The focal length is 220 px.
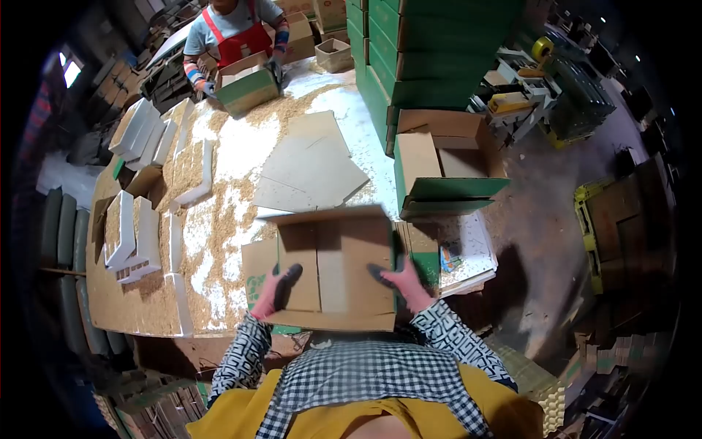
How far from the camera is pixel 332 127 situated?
0.777 metres

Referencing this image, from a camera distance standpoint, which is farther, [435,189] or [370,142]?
[370,142]

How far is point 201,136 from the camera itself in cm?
83.8

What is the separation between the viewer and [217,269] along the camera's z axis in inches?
26.70

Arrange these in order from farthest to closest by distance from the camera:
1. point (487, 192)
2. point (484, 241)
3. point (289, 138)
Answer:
point (289, 138) → point (484, 241) → point (487, 192)

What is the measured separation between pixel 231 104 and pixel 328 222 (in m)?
0.771

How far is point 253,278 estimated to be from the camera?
0.596 m

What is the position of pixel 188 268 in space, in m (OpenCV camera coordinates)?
(-0.631, 0.164, 0.674)

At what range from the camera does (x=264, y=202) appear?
0.723 m

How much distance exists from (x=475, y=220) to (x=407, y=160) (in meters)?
0.358

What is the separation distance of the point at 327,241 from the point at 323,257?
0.035 m

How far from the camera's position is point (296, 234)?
1.512 feet

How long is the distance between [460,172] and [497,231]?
1.152m

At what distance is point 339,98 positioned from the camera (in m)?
0.824

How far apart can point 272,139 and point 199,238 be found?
48.0cm

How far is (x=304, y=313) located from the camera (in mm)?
437

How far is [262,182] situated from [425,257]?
1.961ft

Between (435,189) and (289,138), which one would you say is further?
(289,138)

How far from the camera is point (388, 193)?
28.16 inches

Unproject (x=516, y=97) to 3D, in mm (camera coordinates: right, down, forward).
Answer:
(924, -729, 855)

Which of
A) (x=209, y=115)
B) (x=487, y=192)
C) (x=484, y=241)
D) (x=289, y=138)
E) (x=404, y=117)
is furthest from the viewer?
(x=209, y=115)

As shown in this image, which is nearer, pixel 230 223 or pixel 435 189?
pixel 435 189

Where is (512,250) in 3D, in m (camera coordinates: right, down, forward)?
(1.158, 0.177, 1.321)
